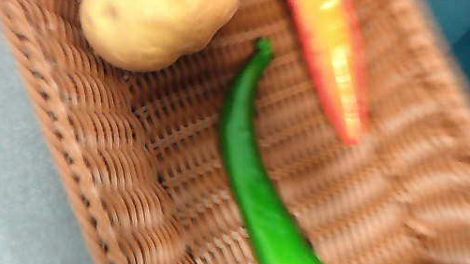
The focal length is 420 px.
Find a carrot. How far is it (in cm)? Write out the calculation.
Position in the image: (333, 46)
Edge pixels: (305, 60), (363, 41)
Span in pixels = sqrt((363 - 305)**2 + (60 - 41)**2) = 61 px
Actual span ~ 3.4 cm
Depth = focal length * actual span / span in pixels = 420 * 3.4 / 61 = 23.4 cm
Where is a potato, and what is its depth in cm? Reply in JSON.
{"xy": [154, 12], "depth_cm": 20.7}
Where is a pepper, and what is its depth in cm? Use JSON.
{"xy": [267, 206], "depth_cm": 21.9}
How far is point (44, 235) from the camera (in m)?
0.243
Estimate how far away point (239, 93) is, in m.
0.239
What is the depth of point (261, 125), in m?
0.256
